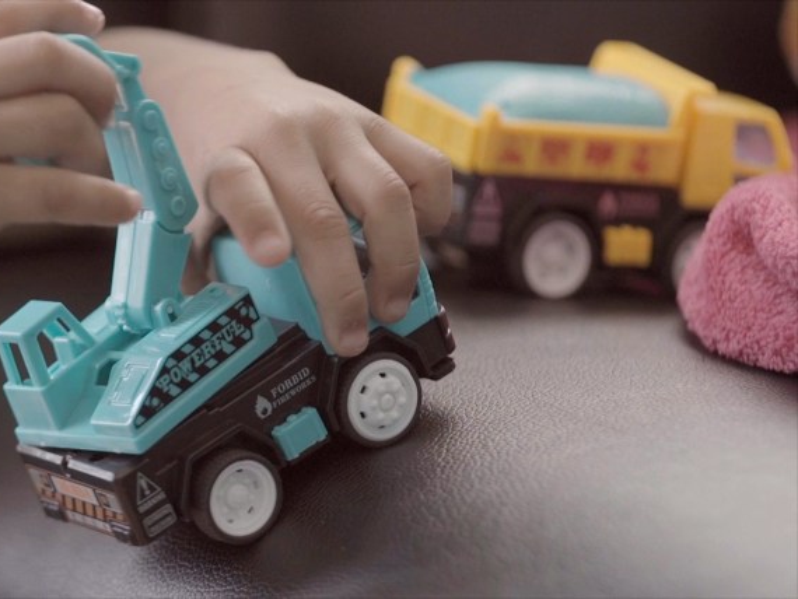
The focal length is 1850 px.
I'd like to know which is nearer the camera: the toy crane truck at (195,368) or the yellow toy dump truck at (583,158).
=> toy crane truck
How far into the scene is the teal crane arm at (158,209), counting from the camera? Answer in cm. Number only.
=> 42.2
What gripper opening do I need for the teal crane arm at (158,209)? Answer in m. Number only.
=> 0.019
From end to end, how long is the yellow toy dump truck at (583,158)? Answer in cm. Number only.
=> 12.6
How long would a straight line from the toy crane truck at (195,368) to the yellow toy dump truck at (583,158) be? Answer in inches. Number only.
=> 7.7
